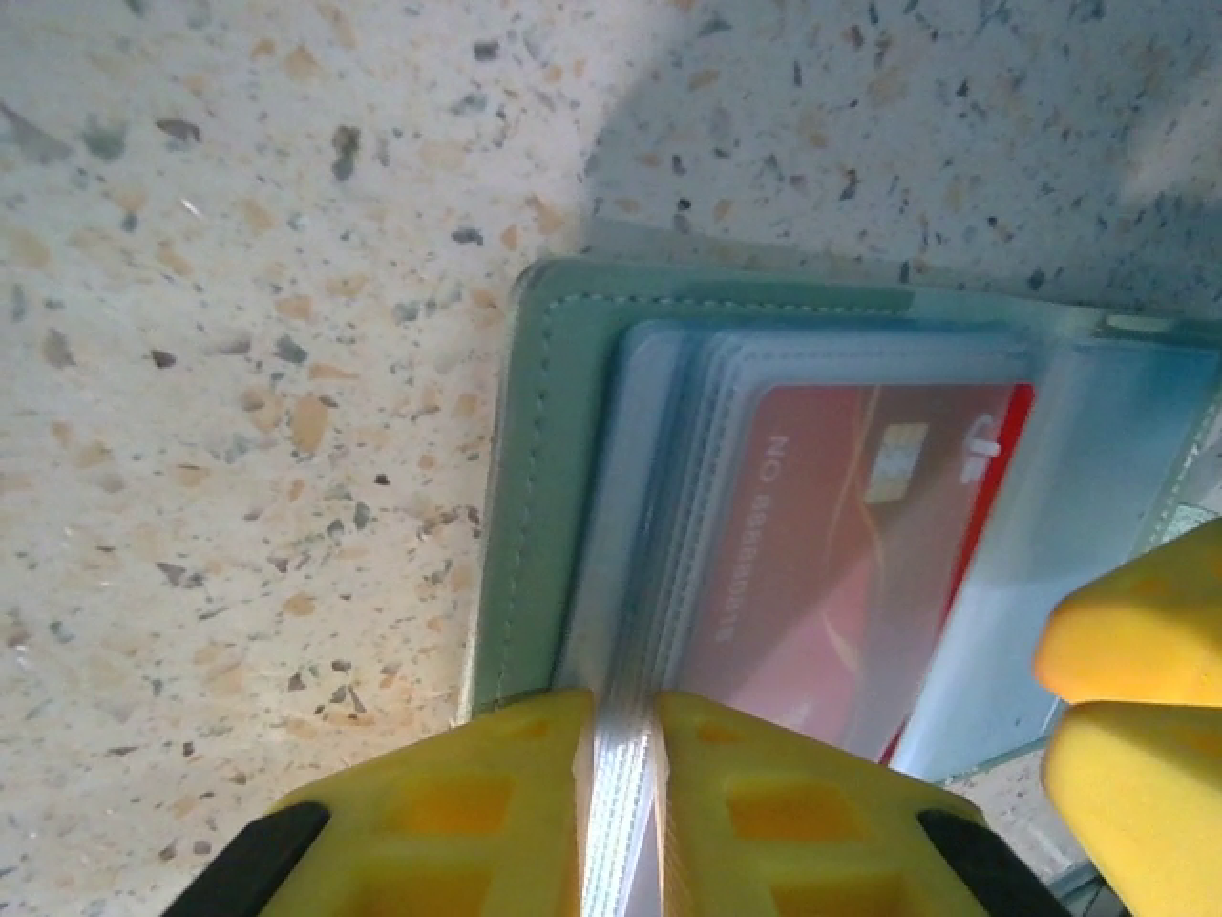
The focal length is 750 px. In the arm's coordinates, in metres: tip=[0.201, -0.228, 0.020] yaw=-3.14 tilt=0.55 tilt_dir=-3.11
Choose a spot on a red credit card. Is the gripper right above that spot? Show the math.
Red credit card: pixel (860, 495)
Spot straight below the gripper: (603, 708)
Error right in the picture ≈ 0.042 m
Error up in the picture ≈ 0.021 m
Picture right, in the arm's axes = (cos(yaw), sin(yaw)) = (cos(-3.14), sin(-3.14)) = (-1.000, -0.002)
Picture up, in the arm's axes = (-sin(yaw), cos(yaw)) = (0.002, -1.000)
Move = error right × picture right + error up × picture up = 0.042 × (-1.000, -0.002) + 0.021 × (0.002, -1.000) = (-0.042, -0.021) m
New position = tip + move = (0.201, -0.228) + (-0.042, -0.021) = (0.159, -0.249) m
Length of the move = √((-0.042)² + (-0.021)²) = 0.047 m
Lined up (within 0.02 m)? 0.047 ≥ 0.02, so no
